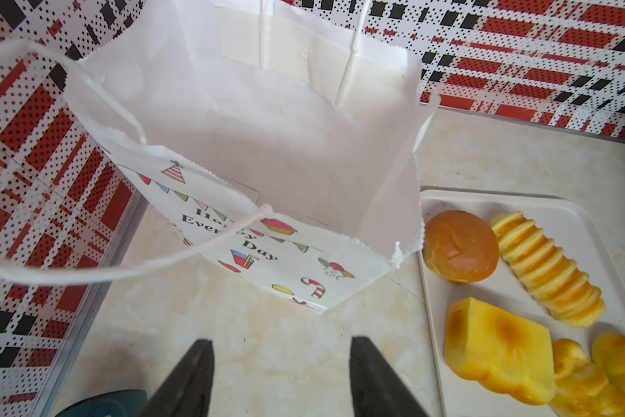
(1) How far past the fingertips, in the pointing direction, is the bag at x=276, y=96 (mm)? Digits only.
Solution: 219
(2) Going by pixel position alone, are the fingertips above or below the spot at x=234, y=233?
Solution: below
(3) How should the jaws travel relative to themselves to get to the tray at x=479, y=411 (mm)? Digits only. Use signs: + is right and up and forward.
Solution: [225, -263, 117]
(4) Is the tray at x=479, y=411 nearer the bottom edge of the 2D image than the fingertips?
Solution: yes
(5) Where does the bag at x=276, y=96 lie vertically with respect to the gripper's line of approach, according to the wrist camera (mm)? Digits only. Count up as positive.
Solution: 41
